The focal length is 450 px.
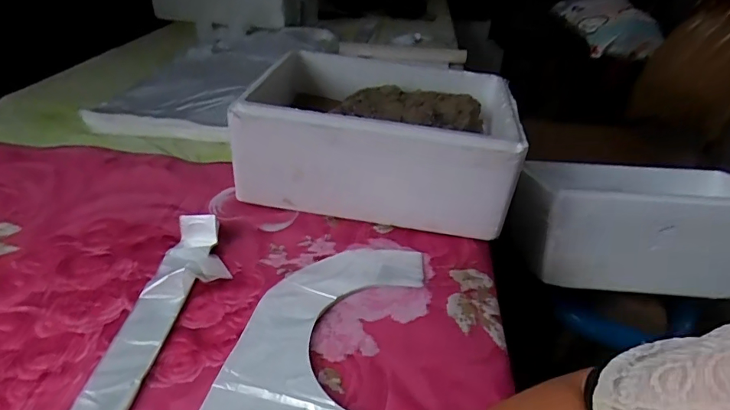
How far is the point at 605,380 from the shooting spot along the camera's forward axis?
0.291 meters

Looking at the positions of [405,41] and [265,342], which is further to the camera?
[405,41]

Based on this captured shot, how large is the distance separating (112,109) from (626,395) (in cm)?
82.6

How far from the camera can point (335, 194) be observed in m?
0.603

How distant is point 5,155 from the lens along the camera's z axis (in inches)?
27.20

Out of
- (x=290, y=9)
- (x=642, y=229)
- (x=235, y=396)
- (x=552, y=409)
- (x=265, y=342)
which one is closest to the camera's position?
(x=552, y=409)

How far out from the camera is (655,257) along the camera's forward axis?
0.699 metres

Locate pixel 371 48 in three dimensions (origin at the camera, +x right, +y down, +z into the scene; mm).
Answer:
(17, -409, 1187)

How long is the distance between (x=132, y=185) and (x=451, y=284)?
468 millimetres

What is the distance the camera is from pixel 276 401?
1.321 ft

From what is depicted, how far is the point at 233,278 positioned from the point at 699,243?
676 mm

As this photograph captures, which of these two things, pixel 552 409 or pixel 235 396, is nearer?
pixel 552 409

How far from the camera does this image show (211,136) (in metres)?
0.755

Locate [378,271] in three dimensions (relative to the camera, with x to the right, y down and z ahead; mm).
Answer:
(16, 80, 544)

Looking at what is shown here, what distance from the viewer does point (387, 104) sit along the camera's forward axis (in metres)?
0.672

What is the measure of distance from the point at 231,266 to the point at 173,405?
0.586 feet

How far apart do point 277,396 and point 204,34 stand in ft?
3.818

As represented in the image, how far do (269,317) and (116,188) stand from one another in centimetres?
33.2

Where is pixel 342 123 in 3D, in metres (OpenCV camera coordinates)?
(-0.027, -0.098, 0.545)

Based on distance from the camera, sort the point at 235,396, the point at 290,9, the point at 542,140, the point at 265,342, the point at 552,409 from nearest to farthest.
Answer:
1. the point at 552,409
2. the point at 235,396
3. the point at 265,342
4. the point at 542,140
5. the point at 290,9

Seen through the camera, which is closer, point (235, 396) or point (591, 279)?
point (235, 396)

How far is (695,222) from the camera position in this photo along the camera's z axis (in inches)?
26.58

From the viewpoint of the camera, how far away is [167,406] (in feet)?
1.320
